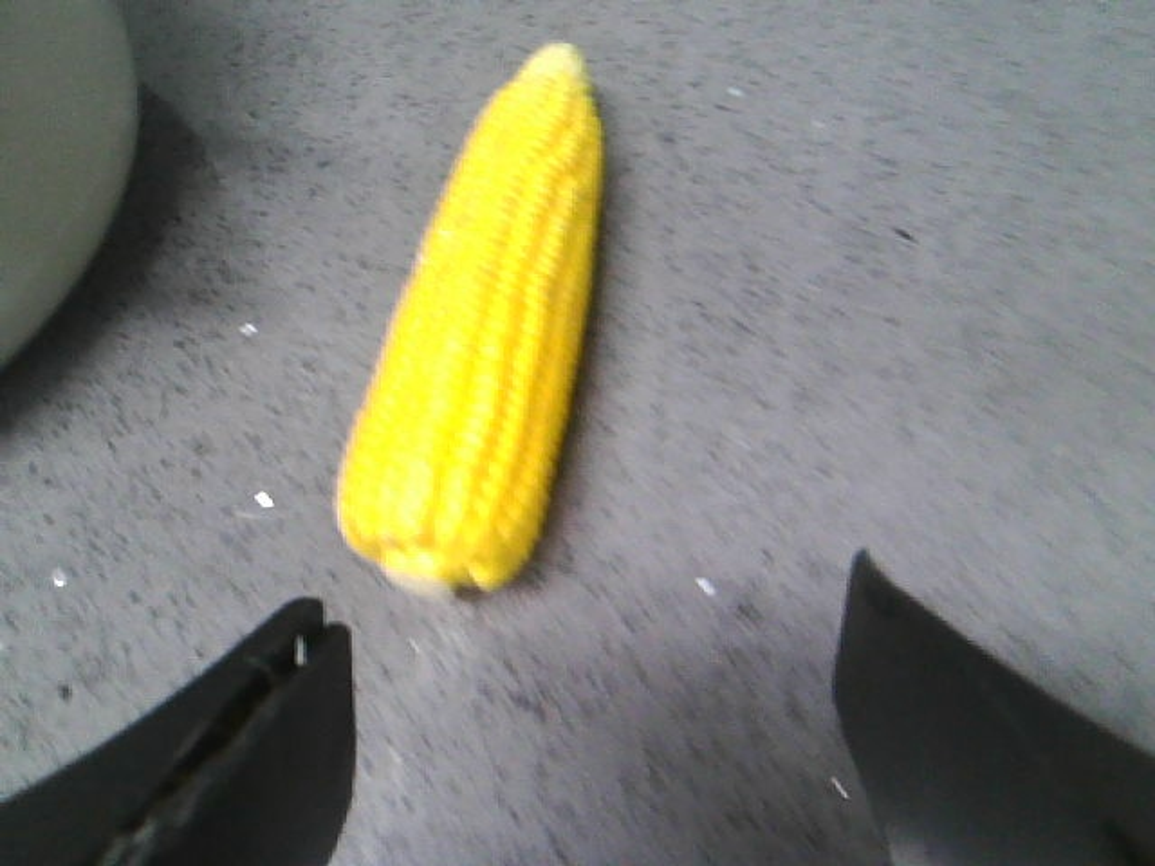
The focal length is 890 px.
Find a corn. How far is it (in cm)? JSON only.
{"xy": [455, 441], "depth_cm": 21.3}
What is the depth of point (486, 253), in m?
0.237
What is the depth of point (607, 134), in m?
0.316
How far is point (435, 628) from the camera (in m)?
0.237
